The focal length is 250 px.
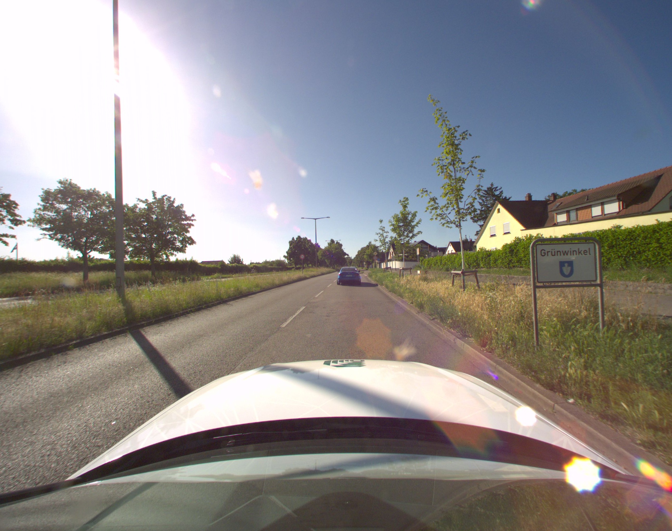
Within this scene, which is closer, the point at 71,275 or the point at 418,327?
the point at 418,327

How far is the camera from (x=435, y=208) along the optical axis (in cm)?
897

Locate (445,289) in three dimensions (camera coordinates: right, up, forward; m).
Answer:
(3.22, -0.77, 7.74)

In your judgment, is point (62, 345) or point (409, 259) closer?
point (62, 345)

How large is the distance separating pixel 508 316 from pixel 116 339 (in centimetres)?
833

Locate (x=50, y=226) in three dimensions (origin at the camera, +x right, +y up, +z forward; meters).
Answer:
(-29.75, 3.77, 25.75)

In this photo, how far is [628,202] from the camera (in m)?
18.7

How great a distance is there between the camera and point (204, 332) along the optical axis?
232 inches

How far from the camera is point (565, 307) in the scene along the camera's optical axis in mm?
4826

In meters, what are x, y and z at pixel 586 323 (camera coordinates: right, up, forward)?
(4.02, -0.96, 4.12)

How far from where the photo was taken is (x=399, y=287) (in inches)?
498

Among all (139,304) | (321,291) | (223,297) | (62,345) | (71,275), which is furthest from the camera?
(71,275)

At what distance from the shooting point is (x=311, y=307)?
945 centimetres

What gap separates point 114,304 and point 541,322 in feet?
32.8

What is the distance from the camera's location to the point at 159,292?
8.59 meters

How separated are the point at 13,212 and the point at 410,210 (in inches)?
1222

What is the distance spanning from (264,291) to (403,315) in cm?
1059

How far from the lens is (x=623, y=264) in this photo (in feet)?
33.9

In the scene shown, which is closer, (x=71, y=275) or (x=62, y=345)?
(x=62, y=345)

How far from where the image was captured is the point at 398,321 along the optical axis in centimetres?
695

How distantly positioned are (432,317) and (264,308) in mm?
5806

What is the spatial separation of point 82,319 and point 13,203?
81.3ft

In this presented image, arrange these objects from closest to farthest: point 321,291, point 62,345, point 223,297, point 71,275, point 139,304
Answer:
1. point 62,345
2. point 139,304
3. point 223,297
4. point 321,291
5. point 71,275
